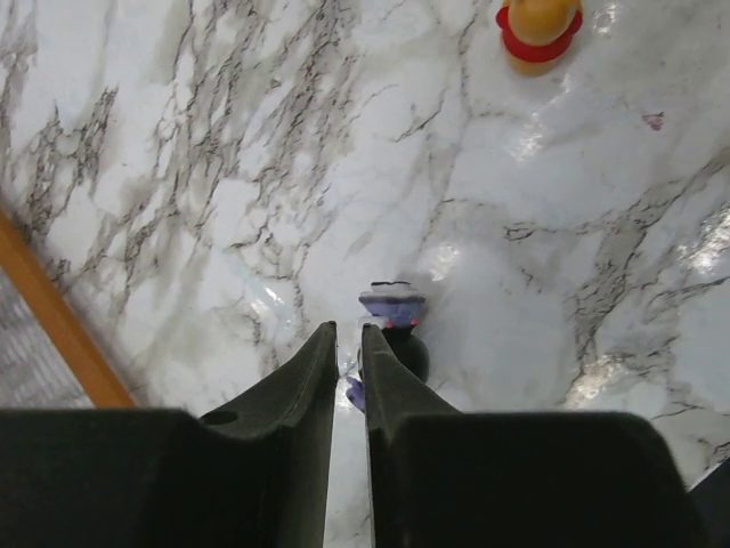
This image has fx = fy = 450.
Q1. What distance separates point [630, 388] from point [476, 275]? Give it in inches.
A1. 3.2 in

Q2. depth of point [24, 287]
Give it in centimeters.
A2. 29.2 cm

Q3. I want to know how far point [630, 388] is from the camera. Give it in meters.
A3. 0.192 m

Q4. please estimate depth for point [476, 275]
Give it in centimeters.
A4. 21.2 cm

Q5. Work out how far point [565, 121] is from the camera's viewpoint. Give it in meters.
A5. 0.194 m

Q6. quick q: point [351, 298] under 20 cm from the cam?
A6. No

